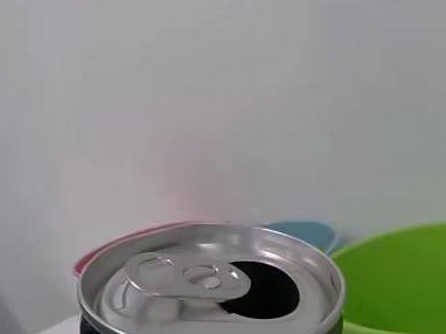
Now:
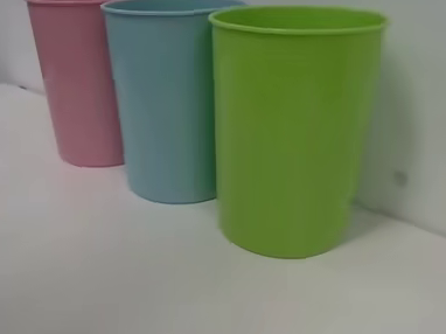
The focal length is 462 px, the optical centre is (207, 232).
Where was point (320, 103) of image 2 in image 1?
out of view
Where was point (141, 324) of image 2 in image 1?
out of view
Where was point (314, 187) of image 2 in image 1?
out of view
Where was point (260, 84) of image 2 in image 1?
out of view
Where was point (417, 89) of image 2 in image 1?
out of view
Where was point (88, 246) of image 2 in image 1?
out of view
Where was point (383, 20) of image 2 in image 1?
out of view
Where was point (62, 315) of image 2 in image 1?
out of view
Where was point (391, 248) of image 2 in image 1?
out of view
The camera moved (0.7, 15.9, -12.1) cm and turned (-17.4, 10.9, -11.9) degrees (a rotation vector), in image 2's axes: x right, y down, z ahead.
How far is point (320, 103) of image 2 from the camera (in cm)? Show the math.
Match in image 1: out of view, so can't triangulate
Depth ≈ 39.1 cm
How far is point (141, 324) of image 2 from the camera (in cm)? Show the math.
Match in image 1: out of view, so can't triangulate
Depth ≈ 39.8 cm
